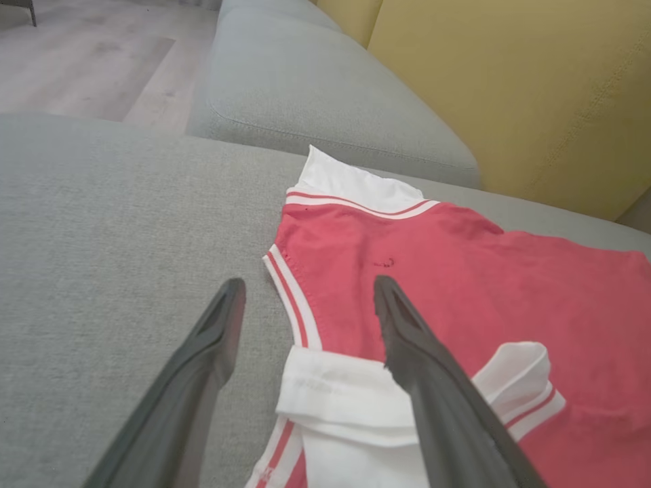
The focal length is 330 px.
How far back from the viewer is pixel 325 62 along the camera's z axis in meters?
0.817

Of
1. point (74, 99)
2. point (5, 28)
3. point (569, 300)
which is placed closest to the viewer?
point (569, 300)

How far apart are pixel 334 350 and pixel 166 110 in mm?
1318

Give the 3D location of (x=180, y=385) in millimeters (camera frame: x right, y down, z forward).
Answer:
(-30, 29, 65)

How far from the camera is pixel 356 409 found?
0.144 m

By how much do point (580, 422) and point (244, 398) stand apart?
0.187 meters

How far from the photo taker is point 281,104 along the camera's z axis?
1.811ft

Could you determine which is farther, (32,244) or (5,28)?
(5,28)

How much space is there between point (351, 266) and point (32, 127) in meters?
0.327

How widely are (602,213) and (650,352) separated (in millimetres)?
555

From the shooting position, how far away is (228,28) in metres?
0.933

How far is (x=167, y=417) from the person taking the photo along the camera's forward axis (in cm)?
5.9

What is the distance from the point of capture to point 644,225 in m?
0.708

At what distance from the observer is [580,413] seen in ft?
0.609

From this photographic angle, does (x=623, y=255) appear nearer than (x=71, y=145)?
No

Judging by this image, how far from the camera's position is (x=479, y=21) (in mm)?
806

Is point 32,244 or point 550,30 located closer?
point 32,244

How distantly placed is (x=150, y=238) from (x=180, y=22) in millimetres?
2798

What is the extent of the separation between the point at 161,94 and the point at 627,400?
1.557 metres

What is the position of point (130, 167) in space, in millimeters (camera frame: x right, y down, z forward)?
(-167, -66, 275)

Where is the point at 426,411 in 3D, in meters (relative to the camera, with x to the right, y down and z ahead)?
(0.021, 0.035, 0.068)

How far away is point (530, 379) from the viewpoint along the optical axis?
0.150m

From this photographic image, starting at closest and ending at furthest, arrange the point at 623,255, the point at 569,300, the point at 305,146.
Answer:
the point at 569,300 → the point at 623,255 → the point at 305,146
